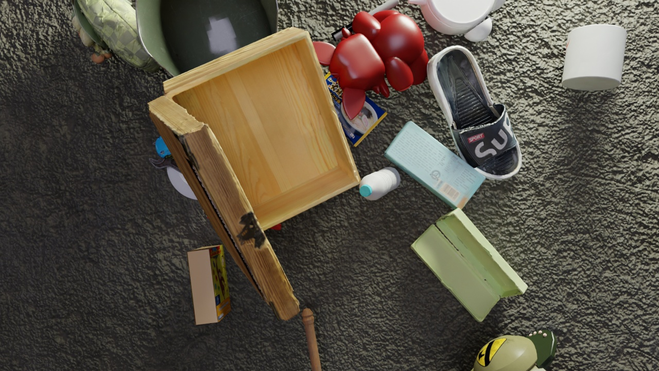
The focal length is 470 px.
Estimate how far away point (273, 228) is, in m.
0.89
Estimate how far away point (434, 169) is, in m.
0.83
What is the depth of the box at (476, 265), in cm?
83.9
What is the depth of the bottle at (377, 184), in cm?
82.3
